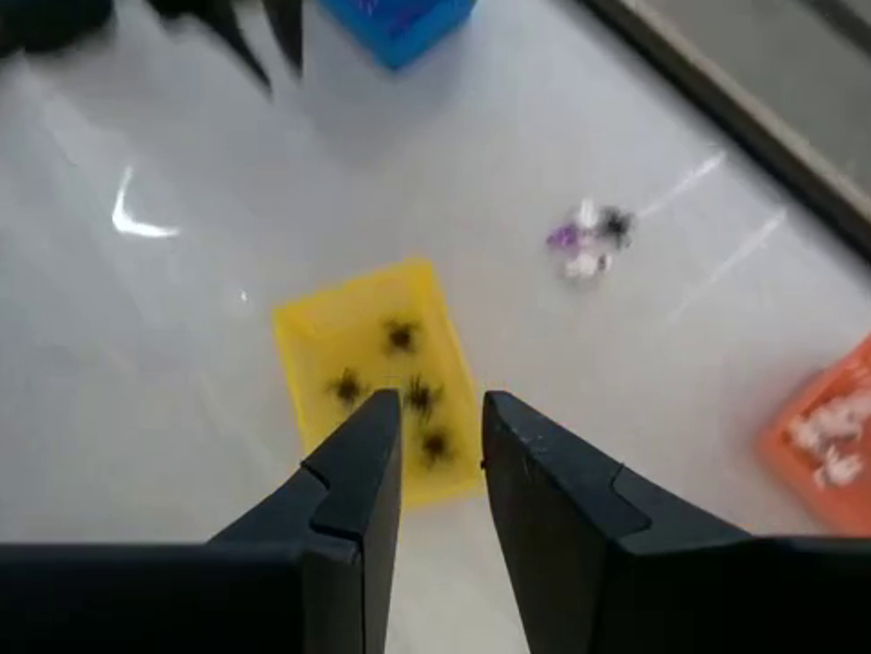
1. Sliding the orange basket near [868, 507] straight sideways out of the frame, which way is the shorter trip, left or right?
right
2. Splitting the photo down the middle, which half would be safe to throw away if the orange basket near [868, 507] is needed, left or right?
left
